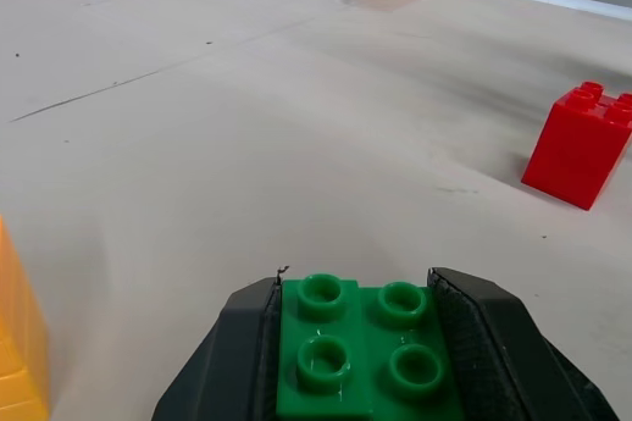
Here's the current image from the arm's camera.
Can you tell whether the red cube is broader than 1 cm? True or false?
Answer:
True.
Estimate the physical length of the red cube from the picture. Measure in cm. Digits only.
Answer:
4.7
